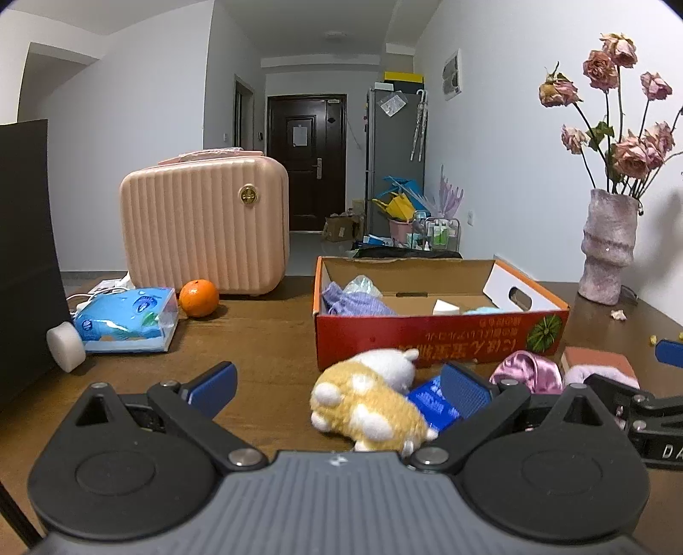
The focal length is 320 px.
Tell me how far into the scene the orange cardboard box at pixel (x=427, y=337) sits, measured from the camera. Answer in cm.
33.5
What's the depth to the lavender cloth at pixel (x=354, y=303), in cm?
38.7
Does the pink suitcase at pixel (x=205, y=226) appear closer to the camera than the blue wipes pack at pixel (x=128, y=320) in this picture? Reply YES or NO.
NO
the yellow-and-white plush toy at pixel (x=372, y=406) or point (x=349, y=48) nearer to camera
yellow-and-white plush toy at pixel (x=372, y=406)
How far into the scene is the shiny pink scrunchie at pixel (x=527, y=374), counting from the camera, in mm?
255
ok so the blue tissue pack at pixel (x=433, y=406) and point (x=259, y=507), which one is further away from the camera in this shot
blue tissue pack at pixel (x=433, y=406)
